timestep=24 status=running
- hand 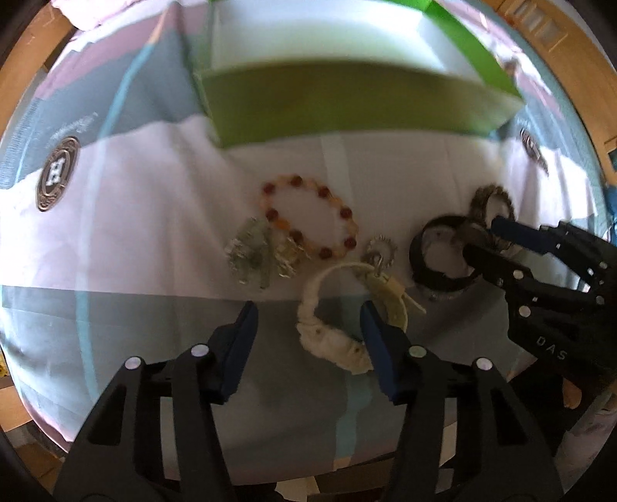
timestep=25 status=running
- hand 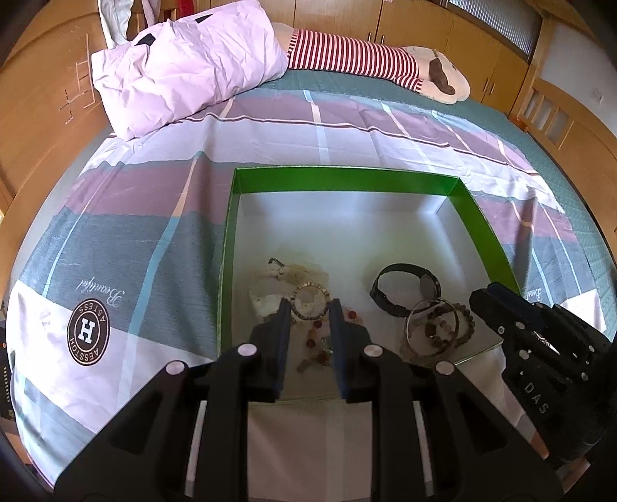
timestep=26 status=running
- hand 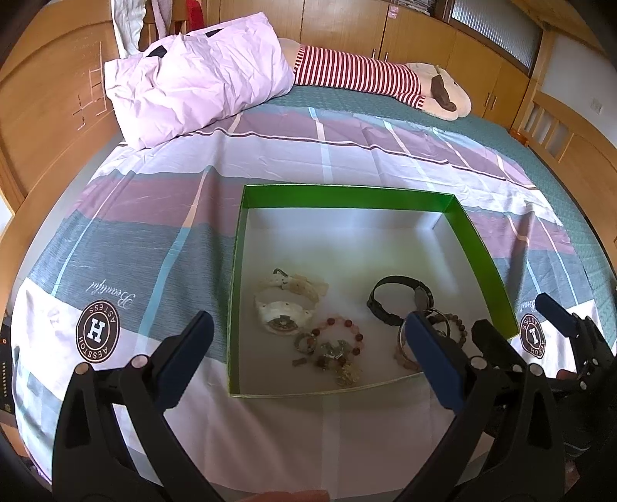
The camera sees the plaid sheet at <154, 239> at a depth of 10.6 inches.
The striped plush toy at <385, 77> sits 28.5 inches from the camera.
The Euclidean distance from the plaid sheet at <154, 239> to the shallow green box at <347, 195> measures 10.1 inches.
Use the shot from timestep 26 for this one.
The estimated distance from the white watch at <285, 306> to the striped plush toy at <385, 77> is 37.1 inches.
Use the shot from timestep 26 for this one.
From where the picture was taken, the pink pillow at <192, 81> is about 15.5 inches away.
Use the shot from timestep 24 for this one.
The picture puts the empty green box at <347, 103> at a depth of 5.0 inches.
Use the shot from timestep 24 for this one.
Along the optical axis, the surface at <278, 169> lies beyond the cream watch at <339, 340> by 1.7 inches.
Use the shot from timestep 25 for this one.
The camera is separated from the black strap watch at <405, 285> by 9.5 inches.
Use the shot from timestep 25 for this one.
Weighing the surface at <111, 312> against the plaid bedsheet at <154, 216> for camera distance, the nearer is the surface at <111, 312>.
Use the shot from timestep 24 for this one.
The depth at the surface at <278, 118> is 5.2 inches.
